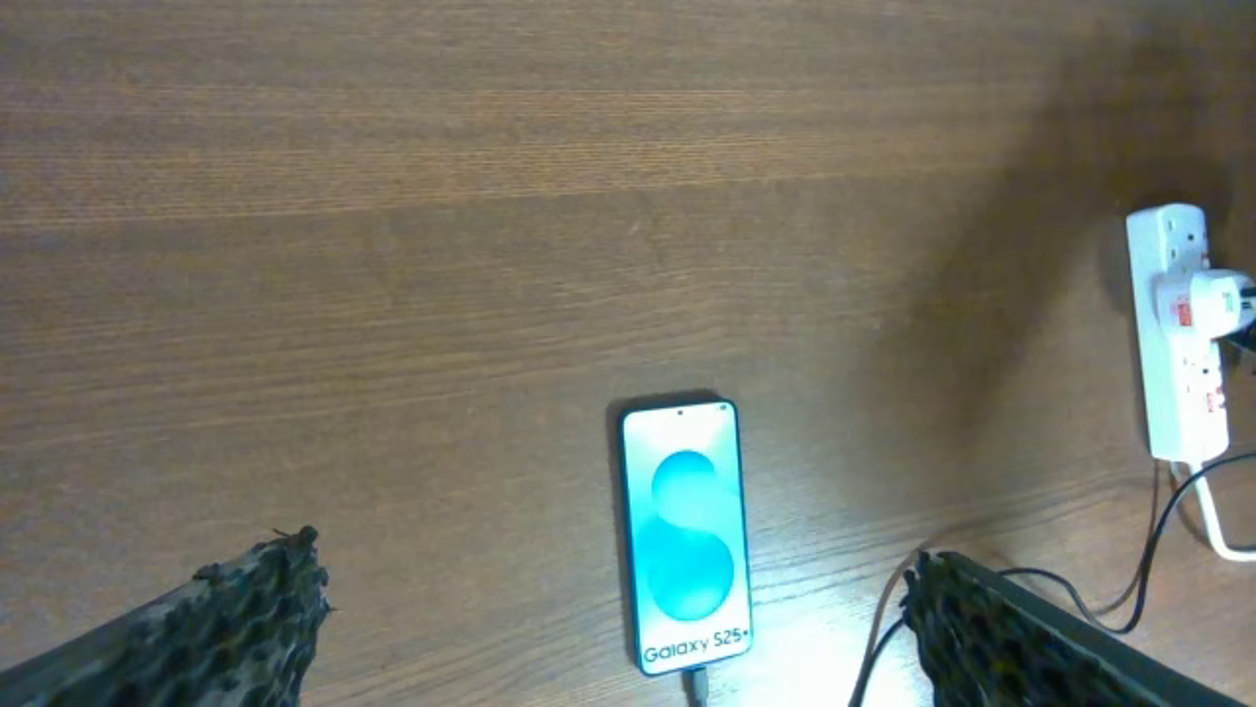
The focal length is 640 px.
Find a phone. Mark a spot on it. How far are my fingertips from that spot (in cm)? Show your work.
Where the fingertips would meet: pixel (622, 581), depth ≈ 9.5 cm
Phone: pixel (678, 440), depth ≈ 37.7 cm
Forward = object depth − fingertip depth = 37.7 − 9.5 = 28.2 cm
Right of the fingertips ≈ 3.0 cm
Down from the fingertips ≈ 1.7 cm
Distance = √(forward² + right² + down²) = √(28.2² + 3.0² + 1.7²) = 28.4 cm
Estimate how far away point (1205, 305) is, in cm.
46.5
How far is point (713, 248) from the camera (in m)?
0.399
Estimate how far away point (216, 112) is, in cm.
31.5
